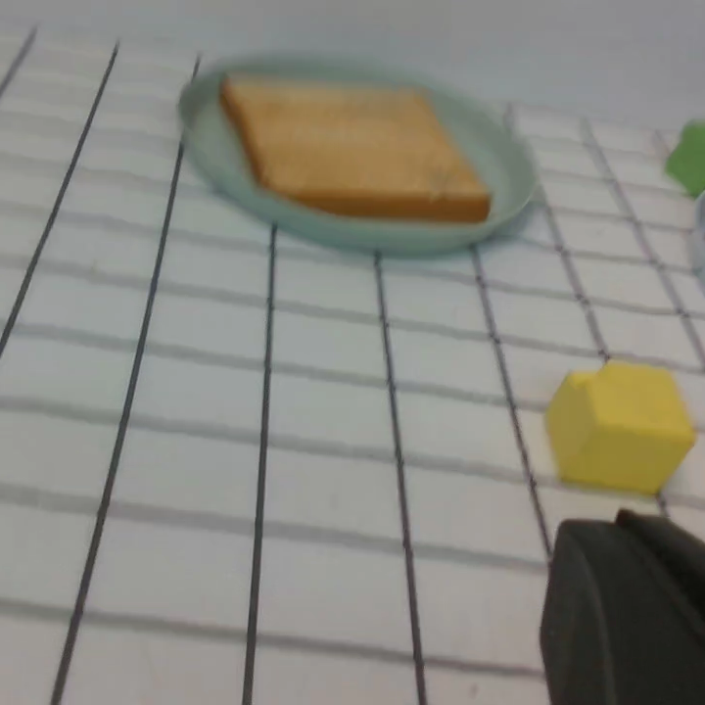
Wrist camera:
<question>Which one is deeper in the image, the yellow cube near (618,419) or the toast slice near (348,145)?</question>
<answer>the toast slice</answer>
<question>Is the yellow cube near (618,419)'s width under 3 centimetres? (Y/N)</question>
<answer>N</answer>
